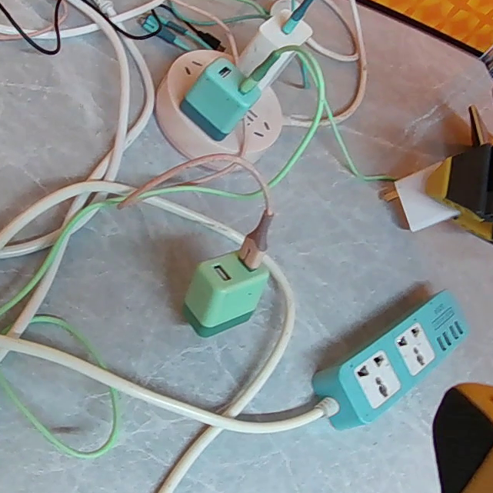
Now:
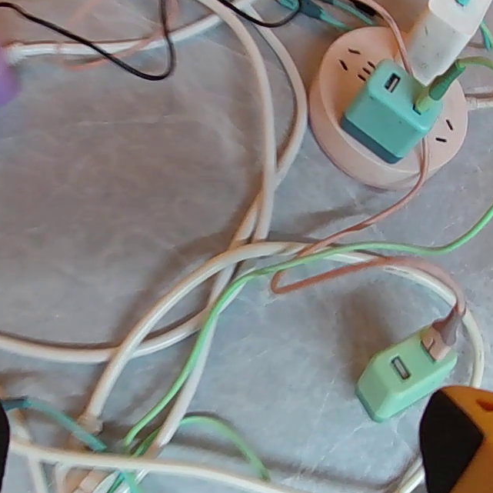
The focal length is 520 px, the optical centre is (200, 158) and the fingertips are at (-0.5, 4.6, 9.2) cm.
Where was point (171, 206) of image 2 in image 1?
[40, 150]
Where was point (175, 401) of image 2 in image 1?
[30, 298]
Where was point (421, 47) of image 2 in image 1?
[249, 61]
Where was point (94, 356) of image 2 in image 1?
out of view
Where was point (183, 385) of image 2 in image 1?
[36, 286]
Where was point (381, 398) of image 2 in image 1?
[207, 298]
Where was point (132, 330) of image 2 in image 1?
out of view
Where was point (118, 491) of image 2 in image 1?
out of view
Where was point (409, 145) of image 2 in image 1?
[232, 120]
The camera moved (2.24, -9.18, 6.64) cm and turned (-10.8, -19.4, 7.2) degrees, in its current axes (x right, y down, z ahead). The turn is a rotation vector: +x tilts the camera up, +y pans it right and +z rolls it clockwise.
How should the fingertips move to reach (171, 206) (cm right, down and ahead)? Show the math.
In image 1: (40, 150)
Lens distortion: small
With the camera's turn undone = (40, 150) rotated by (10.8, 19.4, -7.2) degrees = (214, 61)
Shift in y = 61 - 206 = -145 px
Pixels from centre = 61 - 158 = -97 px
Depth = (focal length × move down - pixels from centre × move ahead) / shift = (520 × (-9.18) - (-97) × 6.64) / (-145) = (-4773.6 - (-644.08)) / (-145) = -4129.52 / (-145) = 28.5 cm
Right of the camera = (x - centre x) × depth / focal length = (171 - 200) × 28.5 / 520 = -1.6 cm
Down from the camera = (y - centre y) × depth / focal length = (206 - 158) × 28.5 / 520 = 2.6 cm
From the fingertips = (right, down, depth) - fingertips = (-1.6, 2.6, 28.5) - (-0.5, 4.6, 9.2) = (-1.1, -2.0, 19.3) cm
Between the fingers? no
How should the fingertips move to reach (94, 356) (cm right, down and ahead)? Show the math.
In image 1: out of view, so can't triangulate
Estimated depth ≈ 24.5 cm
Right of the camera ≈ -5.4 cm
Down from the camera ≈ 10.1 cm
From the fingertips = (right, down, depth) - fingertips = (-5.4, 10.1, 24.5) - (-0.5, 4.6, 9.2) = (-4.9, 5.5, 15.3) cm
Between the fingers? no
